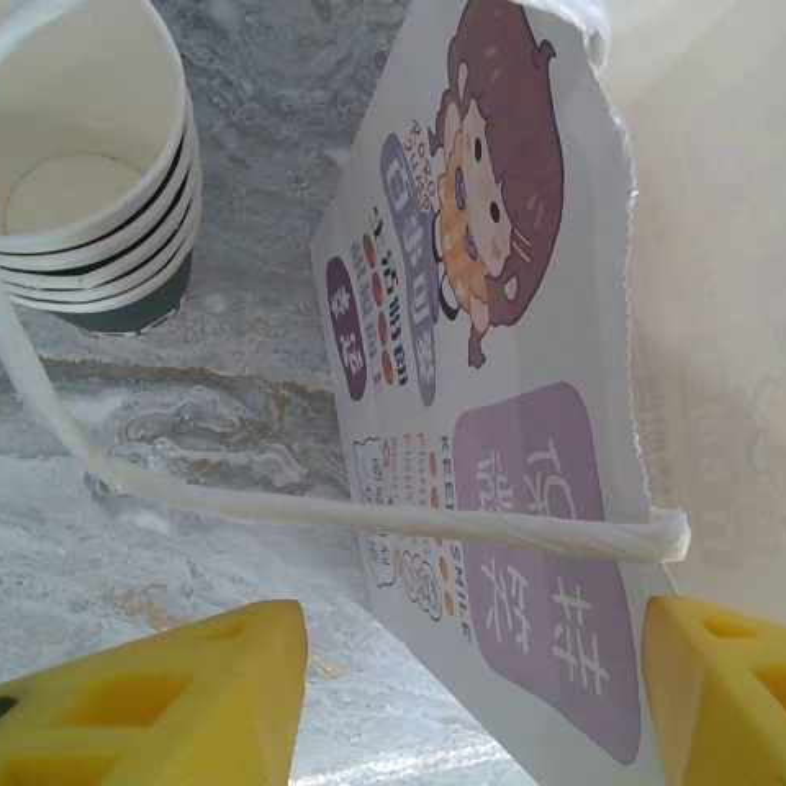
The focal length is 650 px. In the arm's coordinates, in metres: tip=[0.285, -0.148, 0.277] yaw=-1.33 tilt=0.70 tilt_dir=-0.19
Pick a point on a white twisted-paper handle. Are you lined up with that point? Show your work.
White twisted-paper handle: pixel (657, 541)
Where the gripper would land, going straight down: (307, 547)
Offset right in the image ≈ 0.019 m
Offset up in the image ≈ 0.014 m
Image right, in the arm's axes = (cos(yaw), sin(yaw)) = (cos(-1.33), sin(-1.33)) = (0.238, -0.971)
Image up, in the arm's axes = (-sin(yaw), cos(yaw)) = (0.971, 0.238)
Move = offset right · image right + offset up · image up = 0.019 · (0.238, -0.971) + 0.014 · (0.971, 0.238) = (0.018, -0.015) m
Target = tip + move = (0.285, -0.148) + (0.018, -0.015) = (0.303, -0.163) m
Length of the move = √(0.018² + (-0.015)²) = 0.023 m
Lined up (within 0.02 m)? 0.023 ≥ 0.02, so no
